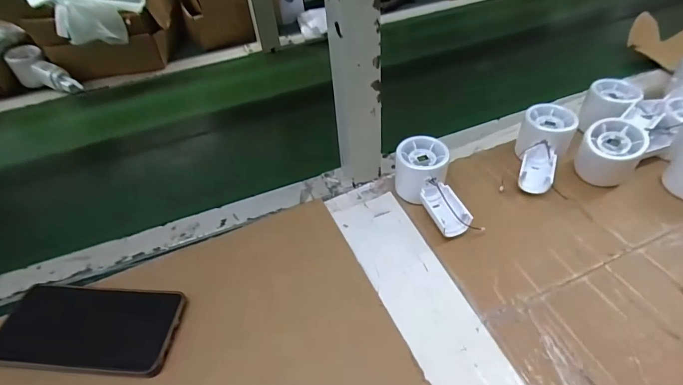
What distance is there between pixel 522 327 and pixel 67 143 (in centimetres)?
87.7

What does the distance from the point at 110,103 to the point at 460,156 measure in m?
0.708

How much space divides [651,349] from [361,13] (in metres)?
0.376

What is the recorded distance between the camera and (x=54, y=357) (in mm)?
412

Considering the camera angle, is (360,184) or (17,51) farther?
(17,51)

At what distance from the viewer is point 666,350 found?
309 millimetres

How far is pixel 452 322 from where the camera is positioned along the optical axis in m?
0.338

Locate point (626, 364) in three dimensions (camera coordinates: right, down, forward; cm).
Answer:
(23.3, 14.0, 30.4)

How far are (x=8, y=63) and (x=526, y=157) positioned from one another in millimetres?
883

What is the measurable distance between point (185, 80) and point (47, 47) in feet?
0.920

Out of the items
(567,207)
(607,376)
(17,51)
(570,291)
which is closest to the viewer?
(607,376)

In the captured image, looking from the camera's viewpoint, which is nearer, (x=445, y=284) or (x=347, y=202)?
(x=445, y=284)

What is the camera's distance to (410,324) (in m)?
0.340

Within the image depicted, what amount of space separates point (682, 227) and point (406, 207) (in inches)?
11.46

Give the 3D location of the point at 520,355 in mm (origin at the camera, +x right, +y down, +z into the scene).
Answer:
(151, 137, 314)

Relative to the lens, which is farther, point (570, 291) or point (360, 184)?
point (360, 184)

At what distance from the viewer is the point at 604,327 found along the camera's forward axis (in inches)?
12.87

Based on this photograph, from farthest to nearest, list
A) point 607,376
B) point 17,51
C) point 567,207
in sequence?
point 17,51 → point 567,207 → point 607,376

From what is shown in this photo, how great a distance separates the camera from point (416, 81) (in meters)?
0.683

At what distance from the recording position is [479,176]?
1.496ft

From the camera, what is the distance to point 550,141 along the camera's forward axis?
437 mm

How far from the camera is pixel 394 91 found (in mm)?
680

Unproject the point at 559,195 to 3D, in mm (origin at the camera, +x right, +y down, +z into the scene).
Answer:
(252, 4, 431)
